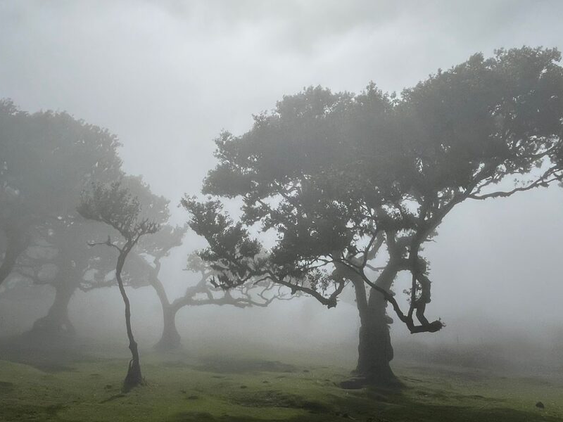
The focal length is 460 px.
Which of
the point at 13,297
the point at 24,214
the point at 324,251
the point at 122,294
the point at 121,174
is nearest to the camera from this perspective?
the point at 324,251

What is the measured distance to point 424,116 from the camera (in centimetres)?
2620

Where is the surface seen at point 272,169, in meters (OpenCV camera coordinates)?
(-0.58, -2.75, 30.67)

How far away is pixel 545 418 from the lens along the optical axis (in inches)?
728

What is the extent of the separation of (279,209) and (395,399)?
1215cm

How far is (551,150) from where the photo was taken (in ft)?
85.2

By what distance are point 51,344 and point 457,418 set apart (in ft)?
145

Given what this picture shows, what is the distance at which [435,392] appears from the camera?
84.6 feet

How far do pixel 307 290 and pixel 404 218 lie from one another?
7556 mm

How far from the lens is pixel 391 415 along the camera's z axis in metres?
18.7

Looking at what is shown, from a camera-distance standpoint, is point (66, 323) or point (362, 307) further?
point (66, 323)

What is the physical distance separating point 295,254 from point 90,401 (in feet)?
37.9

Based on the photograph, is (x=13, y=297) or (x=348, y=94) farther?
(x=13, y=297)

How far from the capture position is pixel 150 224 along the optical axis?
2735 centimetres

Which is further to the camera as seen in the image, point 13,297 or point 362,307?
point 13,297

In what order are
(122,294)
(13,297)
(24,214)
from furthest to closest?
(13,297)
(24,214)
(122,294)

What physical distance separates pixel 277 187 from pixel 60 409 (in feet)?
60.9

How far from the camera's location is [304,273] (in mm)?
24918

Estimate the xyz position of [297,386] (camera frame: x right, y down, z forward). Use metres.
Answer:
(0.88, 9.70, 25.29)

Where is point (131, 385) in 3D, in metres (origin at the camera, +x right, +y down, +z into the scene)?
(-7.80, 9.09, 23.71)

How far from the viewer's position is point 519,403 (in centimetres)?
2262

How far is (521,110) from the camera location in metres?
25.6

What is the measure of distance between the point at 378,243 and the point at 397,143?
33.5ft
